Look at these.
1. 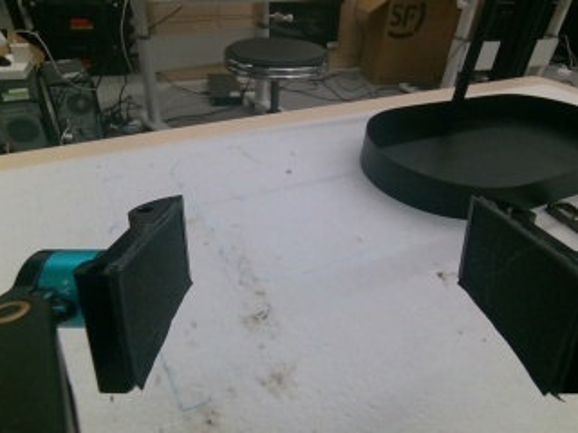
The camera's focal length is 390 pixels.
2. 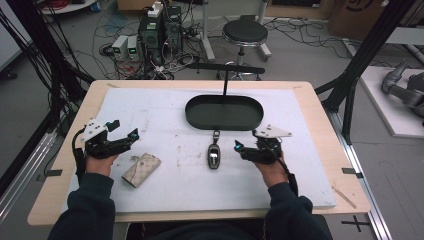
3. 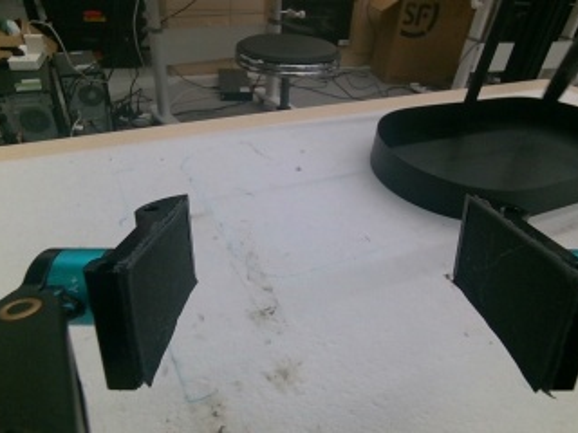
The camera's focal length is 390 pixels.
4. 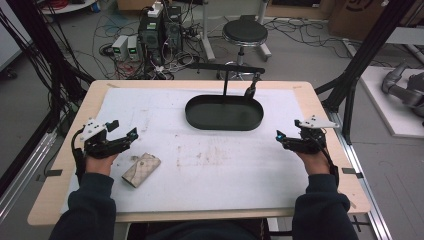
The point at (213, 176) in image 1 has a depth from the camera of 33.5 centimeters.
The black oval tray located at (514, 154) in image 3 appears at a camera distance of 40.0 centimeters.
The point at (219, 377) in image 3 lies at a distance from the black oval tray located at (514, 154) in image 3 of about 36.8 centimeters.
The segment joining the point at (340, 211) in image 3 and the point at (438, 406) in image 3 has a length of 15.3 centimeters.
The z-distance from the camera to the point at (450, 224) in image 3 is 29.6 centimeters.
